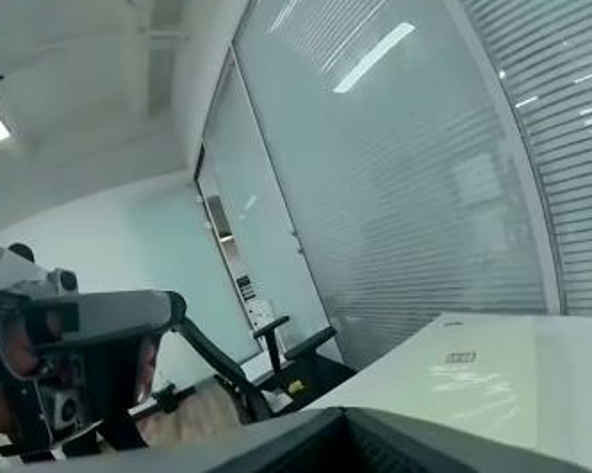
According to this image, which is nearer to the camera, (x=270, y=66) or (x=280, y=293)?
(x=270, y=66)

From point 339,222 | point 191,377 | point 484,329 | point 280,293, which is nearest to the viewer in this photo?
point 484,329

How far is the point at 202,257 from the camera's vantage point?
10.281ft

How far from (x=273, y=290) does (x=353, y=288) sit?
896mm

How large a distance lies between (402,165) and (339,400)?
2.063 feet

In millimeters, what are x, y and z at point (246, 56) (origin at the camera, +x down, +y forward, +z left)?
(-955, 1344, 289)

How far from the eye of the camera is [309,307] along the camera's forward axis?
145.2 centimetres

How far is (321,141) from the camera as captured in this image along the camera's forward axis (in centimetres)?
100.3

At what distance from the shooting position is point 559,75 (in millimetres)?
321

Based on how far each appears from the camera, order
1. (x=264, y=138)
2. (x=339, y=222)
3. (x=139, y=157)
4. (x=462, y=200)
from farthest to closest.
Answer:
(x=139, y=157) > (x=264, y=138) > (x=339, y=222) > (x=462, y=200)

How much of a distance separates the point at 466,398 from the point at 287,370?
117.7 centimetres

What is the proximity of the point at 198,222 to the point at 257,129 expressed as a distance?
2.067 meters

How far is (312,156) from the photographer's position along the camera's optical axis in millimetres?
1078

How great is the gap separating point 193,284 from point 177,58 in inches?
93.69

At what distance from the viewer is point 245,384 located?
0.987 metres

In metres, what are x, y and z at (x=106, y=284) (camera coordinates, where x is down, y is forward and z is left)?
(0.462, 2.689, 2.060)

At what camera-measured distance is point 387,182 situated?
30.90 inches

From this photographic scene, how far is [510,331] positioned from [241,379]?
3.116 ft

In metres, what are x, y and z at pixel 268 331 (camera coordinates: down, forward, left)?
(0.529, 1.481, 0.167)

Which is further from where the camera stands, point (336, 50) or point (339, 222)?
point (339, 222)

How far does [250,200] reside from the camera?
5.777 ft

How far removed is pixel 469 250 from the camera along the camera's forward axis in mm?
593

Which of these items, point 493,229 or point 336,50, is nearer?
point 493,229
